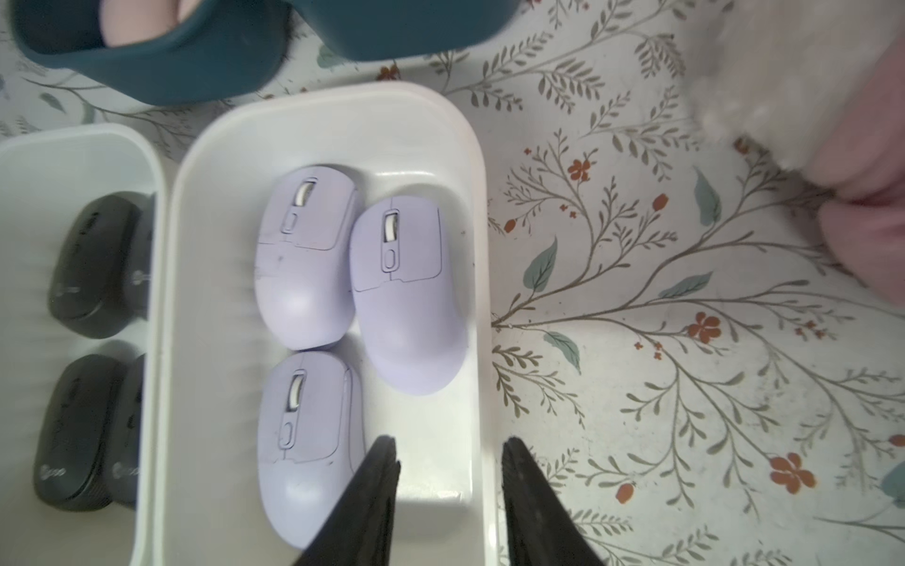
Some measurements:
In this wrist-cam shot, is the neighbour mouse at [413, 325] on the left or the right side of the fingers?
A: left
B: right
A
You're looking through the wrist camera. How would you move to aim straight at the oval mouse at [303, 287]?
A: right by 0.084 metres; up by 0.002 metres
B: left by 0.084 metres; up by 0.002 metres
B
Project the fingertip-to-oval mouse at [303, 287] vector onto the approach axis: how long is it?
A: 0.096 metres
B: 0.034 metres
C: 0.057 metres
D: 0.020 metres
A
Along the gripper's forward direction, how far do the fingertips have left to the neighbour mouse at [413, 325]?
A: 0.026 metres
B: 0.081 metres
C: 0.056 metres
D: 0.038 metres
B
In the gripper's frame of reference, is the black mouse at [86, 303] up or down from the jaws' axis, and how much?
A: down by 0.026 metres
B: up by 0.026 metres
A
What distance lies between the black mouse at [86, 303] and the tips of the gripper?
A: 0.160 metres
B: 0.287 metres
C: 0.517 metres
B
